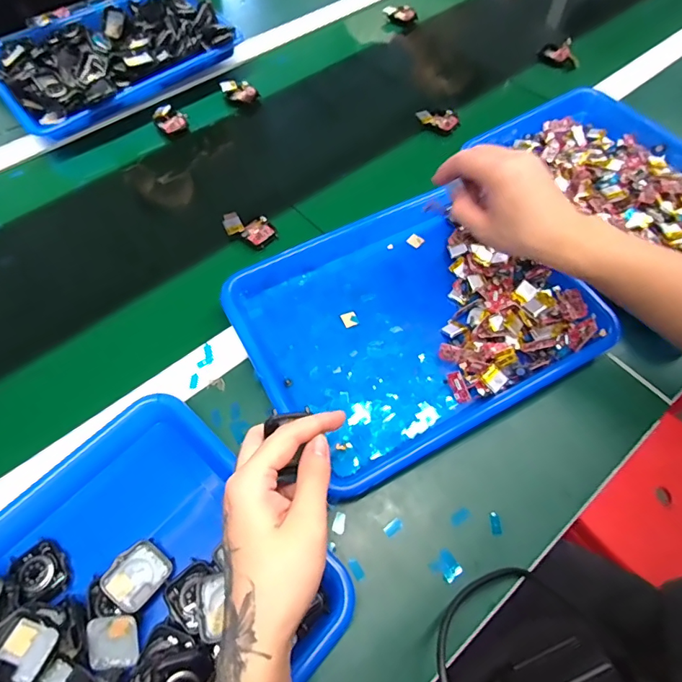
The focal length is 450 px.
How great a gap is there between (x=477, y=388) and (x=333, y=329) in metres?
0.150

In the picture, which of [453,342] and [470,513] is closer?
[470,513]

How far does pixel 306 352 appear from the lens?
0.445m

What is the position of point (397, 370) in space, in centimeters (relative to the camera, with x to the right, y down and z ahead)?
(5.4, 2.8, 43.5)

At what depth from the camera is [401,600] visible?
34.5cm

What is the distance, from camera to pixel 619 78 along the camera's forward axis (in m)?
1.153

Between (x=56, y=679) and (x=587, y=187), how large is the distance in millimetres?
650

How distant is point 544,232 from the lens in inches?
14.68

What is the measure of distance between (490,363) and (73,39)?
0.700 metres

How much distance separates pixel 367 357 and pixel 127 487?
0.798 feet

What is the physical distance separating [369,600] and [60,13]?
96.9cm

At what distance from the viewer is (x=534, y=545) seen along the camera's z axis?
366 mm

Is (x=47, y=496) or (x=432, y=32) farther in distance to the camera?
(x=432, y=32)

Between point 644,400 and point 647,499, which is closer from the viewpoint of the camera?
point 644,400

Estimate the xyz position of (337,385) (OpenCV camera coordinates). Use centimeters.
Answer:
(-0.3, 4.2, 42.6)

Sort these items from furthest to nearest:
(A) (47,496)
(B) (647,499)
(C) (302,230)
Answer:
(B) (647,499), (C) (302,230), (A) (47,496)

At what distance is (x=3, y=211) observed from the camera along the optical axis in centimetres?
55.7

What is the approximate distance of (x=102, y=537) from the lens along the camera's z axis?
37.3 cm

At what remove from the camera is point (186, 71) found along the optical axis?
64.2cm

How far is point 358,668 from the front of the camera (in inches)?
12.91

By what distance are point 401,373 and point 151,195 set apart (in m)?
0.882

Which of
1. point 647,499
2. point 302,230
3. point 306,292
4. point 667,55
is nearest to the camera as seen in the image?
point 306,292

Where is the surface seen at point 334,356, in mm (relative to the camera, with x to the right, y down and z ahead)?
(-7, 15, 442)
